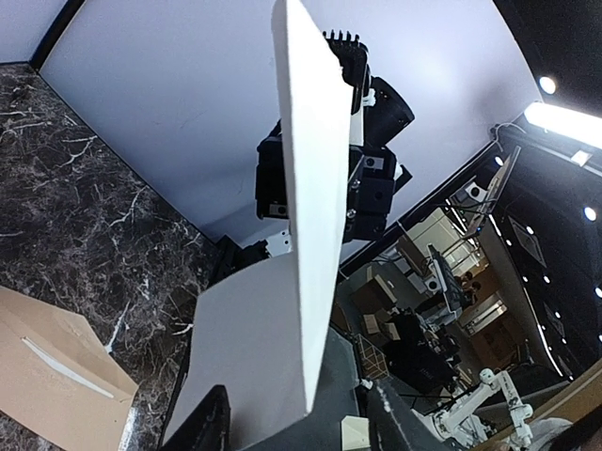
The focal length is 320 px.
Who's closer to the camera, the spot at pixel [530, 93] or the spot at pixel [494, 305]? the spot at pixel [530, 93]
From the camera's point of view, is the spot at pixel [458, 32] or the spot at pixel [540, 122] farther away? the spot at pixel [458, 32]
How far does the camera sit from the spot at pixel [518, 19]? around 67.2 in
